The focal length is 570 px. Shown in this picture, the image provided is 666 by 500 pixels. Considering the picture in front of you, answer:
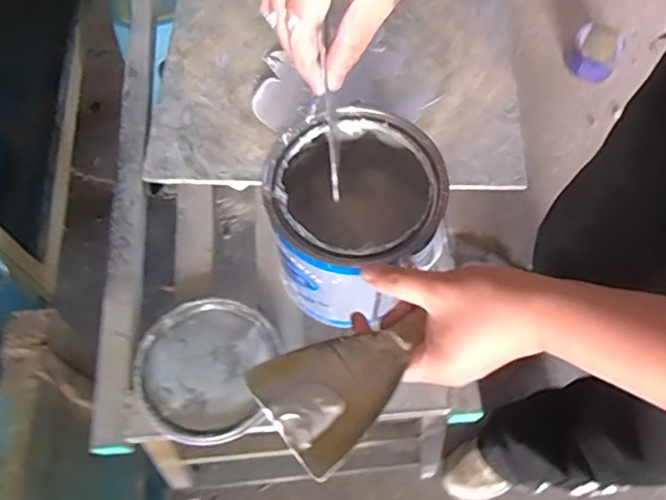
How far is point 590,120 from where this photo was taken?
5.151 feet

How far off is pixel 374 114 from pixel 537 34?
59.42 inches

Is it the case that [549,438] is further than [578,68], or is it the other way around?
[578,68]

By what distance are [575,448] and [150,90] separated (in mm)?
724

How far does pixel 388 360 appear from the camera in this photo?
38.9 cm

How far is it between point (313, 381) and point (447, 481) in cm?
89.2

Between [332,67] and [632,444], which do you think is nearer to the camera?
[332,67]

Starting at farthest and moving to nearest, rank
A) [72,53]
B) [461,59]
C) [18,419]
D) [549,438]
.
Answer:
[72,53], [549,438], [461,59], [18,419]

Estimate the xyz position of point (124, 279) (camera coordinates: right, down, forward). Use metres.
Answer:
(-0.221, 0.032, 0.599)

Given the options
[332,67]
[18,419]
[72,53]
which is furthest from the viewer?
[72,53]

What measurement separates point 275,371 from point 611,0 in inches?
78.14

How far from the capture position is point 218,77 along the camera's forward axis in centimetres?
72.0

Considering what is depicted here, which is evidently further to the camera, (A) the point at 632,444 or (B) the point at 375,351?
(A) the point at 632,444

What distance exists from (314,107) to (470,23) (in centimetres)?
24.5

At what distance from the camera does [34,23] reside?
1.22 m

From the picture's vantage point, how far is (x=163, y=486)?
906 millimetres

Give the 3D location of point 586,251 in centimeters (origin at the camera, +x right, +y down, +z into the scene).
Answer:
(36.2, 0.2, 81.0)

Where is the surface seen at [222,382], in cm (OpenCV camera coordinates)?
(-10.8, 12.8, 54.9)

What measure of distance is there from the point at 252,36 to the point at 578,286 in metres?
0.55

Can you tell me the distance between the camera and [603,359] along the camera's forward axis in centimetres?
33.1

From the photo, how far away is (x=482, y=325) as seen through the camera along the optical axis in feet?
1.20

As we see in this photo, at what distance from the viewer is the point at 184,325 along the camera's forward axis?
0.58 meters

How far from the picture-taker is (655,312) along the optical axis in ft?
1.08
